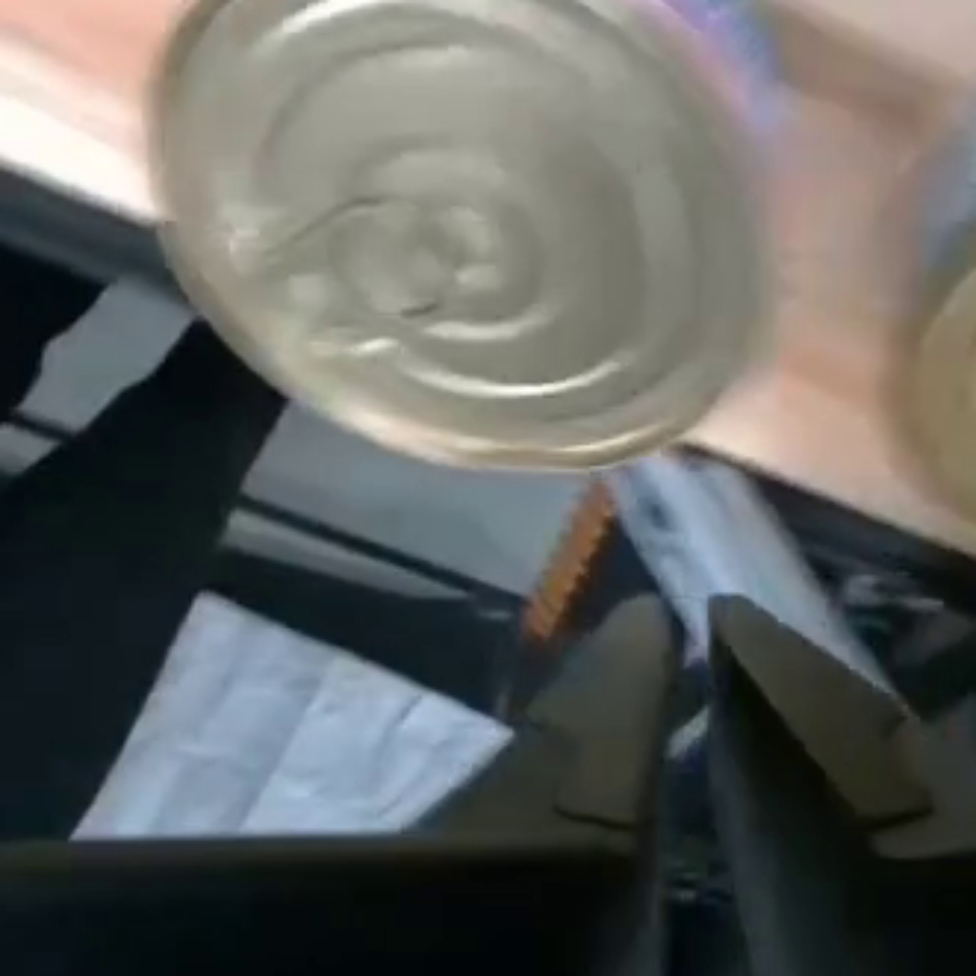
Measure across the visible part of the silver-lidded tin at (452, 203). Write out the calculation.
Real span ≈ 8.4 cm
Edges: (160, 203), (759, 203)
Apparent span = 759 − 160 = 599 px
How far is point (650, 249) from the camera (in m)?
0.128
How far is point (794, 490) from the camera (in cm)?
22.1
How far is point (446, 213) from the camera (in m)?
0.130
